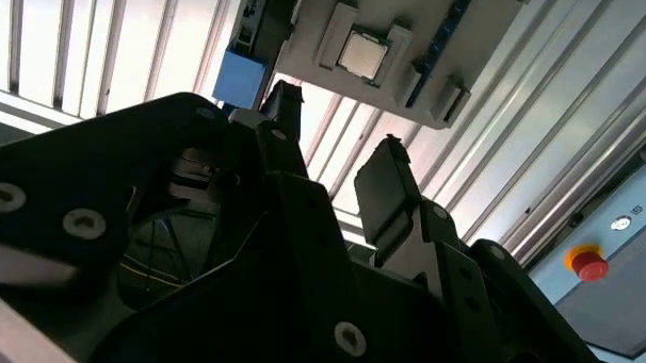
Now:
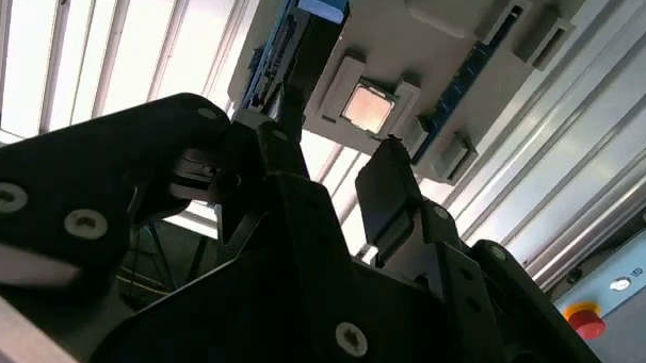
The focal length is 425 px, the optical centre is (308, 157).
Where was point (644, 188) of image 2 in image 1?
[640, 127]
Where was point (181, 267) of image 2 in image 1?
[197, 260]
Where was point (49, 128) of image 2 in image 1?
[63, 96]
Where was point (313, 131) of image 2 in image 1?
[311, 81]
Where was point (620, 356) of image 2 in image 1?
[628, 301]
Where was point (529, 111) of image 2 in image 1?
[521, 49]
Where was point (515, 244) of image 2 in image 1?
[516, 191]
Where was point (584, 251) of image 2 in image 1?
[585, 196]
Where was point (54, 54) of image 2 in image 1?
[65, 19]
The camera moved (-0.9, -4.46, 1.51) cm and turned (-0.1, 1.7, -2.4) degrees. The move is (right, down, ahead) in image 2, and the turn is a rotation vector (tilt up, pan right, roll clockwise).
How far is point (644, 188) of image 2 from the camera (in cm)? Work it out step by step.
Same point in image 1: (640, 127)
Lens distortion: small
Corrected for the turn = (640, 127) rotated by (0.1, -1.7, 2.4) degrees = (621, 140)
Disparity in y = 140 − 188 = -48 px
Pixels from centre = 140 − 157 = -17 px
Depth = (focal length × move down − pixels from centre × move ahead) ÷ disparity = (425 × (-4.46) − (-17) × 1.51) ÷ (-48) = (-1895.5 − (-25.67)) ÷ (-48) = -1869.83 ÷ (-48) = 39.0 cm
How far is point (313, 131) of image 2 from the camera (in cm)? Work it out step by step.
Same point in image 1: (311, 81)
Lens distortion: small
Corrected for the turn = (311, 81) rotated by (0.1, -1.7, 2.4) degrees = (302, 80)
Disparity in y = 80 − 131 = -51 px
Pixels from centre = 80 − 157 = -77 px
Depth = (focal length × move down − pixels from centre × move ahead) ÷ disparity = (425 × (-4.46) − (-77) × 1.51) ÷ (-51) = (-1895.5 − (-116.27)) ÷ (-51) = -1779.23 ÷ (-51) = 34.9 cm
